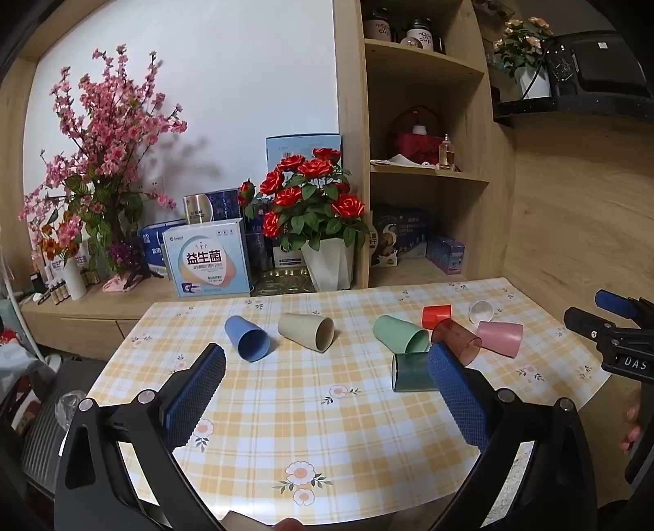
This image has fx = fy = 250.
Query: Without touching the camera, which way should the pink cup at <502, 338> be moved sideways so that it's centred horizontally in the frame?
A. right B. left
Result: B
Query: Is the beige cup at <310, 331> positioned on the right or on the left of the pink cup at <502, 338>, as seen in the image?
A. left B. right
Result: A
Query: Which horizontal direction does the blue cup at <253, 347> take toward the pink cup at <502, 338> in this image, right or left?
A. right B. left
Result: A
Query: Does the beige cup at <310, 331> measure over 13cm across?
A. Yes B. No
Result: B
